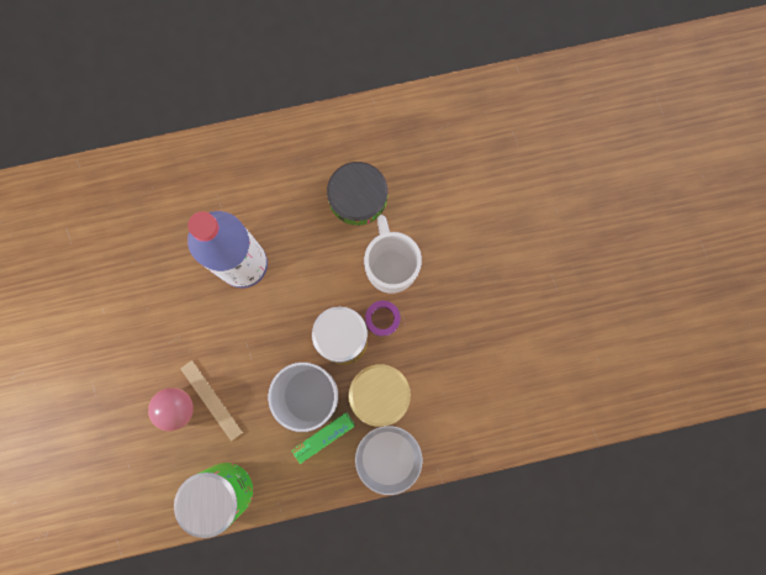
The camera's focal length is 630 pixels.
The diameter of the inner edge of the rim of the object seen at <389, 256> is 6 cm.
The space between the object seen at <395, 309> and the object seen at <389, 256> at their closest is 1 cm.
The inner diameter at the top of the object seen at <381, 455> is 9 cm.
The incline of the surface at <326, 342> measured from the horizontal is 1 deg.
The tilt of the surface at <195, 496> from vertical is 90 deg.
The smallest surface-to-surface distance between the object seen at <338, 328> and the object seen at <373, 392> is 2 cm.
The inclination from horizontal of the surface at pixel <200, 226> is 0 deg.
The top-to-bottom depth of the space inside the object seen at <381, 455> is 2 cm.
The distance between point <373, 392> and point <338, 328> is 9 cm.
